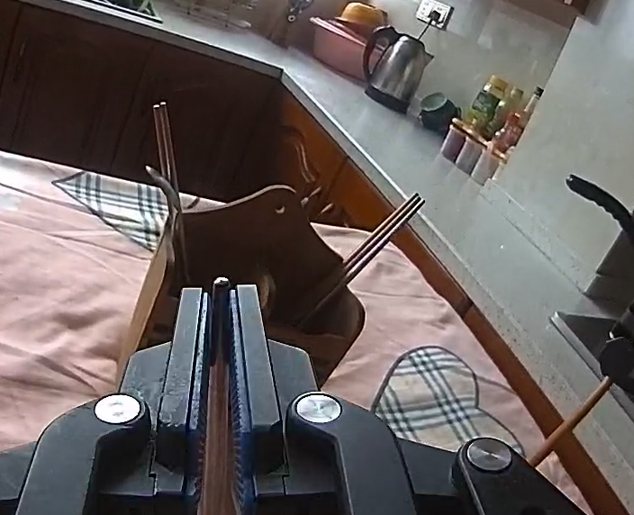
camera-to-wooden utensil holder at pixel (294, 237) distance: 41.1 cm
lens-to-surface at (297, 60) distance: 163.4 cm
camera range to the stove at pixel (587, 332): 75.9 cm
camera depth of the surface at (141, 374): 9.2 cm
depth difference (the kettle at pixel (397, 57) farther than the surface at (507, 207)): 45.5 cm
